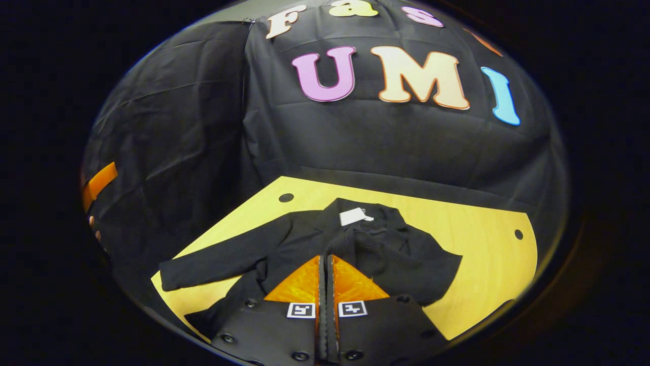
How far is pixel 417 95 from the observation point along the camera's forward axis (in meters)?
0.421

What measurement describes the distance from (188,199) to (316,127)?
0.712 meters

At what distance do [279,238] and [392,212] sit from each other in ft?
0.975

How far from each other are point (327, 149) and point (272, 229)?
497 mm

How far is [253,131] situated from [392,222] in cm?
86.5

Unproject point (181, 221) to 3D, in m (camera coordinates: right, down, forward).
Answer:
(-0.662, 0.123, 0.575)

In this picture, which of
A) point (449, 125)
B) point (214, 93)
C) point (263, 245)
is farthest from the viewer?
point (214, 93)

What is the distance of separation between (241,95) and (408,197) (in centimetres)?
101.0

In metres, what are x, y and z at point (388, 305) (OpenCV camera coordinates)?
(0.034, 0.062, 0.063)

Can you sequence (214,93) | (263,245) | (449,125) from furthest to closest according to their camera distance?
(214,93) > (449,125) > (263,245)

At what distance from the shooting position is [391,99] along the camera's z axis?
1.581ft

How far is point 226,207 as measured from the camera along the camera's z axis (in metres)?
0.835

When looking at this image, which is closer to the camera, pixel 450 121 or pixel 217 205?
pixel 450 121

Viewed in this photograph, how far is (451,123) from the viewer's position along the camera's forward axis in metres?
0.415

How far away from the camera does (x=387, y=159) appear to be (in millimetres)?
640

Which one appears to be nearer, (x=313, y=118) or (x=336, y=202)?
(x=336, y=202)

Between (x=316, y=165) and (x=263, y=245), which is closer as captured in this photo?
(x=263, y=245)

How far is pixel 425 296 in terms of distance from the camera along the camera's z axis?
0.189 metres

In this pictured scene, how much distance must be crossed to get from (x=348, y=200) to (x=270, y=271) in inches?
11.97

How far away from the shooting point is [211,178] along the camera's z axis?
71.5cm

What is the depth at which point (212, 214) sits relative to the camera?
2.465ft

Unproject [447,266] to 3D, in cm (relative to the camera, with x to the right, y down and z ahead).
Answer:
(24.7, 15.0, 23.2)

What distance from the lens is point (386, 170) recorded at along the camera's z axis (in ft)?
2.199
